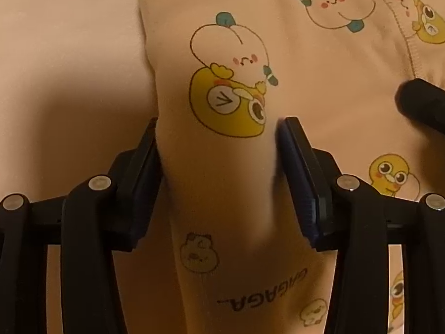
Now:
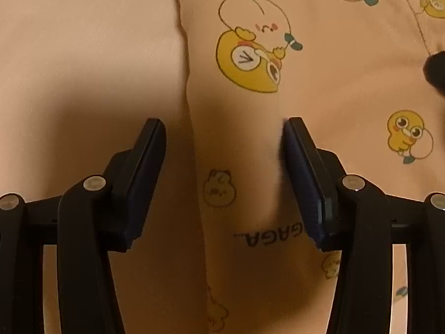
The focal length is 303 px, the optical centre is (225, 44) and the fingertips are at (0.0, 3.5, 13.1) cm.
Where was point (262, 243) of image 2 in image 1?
[249, 306]
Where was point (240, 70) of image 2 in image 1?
[218, 113]
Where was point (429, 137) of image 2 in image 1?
[415, 181]
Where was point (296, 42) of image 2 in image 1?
[273, 76]
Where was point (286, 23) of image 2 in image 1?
[265, 53]
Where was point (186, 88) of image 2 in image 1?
[156, 135]
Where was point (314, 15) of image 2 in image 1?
[295, 43]
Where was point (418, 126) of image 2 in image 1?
[402, 171]
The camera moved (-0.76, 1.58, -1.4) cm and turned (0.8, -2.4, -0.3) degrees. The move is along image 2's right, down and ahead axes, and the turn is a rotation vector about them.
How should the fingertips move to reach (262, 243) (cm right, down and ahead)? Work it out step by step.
In image 1: (249, 306)
Lens distortion: too large to triangulate
Depth ≈ 8.9 cm
Right of the camera ≈ 1.3 cm
Down from the camera ≈ 7.0 cm
From the fingertips = (right, down, depth) - fingertips = (1.3, 7.0, 8.9) - (0.0, 3.5, 13.1) = (1.3, 3.5, -4.2) cm
Would closing now pinch that exact spot? no
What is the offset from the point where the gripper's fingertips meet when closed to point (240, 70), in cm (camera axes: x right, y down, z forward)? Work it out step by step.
In image 1: (218, 113)
Lens distortion: small
Corrected for the turn = (218, 113) rotated by (-0.8, 2.4, 0.3) degrees = (230, 117)
Shift in y = 117 - 70 = 47 px
Pixels from centre = 117 - 44 = 73 px
Depth = (focal length × move down - pixels from centre × move ahead) / shift = (303 × 1.58 - 73 × (-1.4)) / 47 = (478.74 - (-102.2)) / 47 = 580.94 / 47 = 12.4 cm
Right of the camera = (x - centre x) × depth / focal length = (240 - 225) × 12.4 / 303 = 0.6 cm
Down from the camera = (y - centre y) × depth / focal length = (70 - 44) × 12.4 / 303 = 1.1 cm
From the fingertips = (right, down, depth) - fingertips = (0.6, 1.1, 12.4) - (0.0, 3.5, 13.1) = (0.6, -2.4, -0.7) cm
Would closing now pinch that exact spot? no
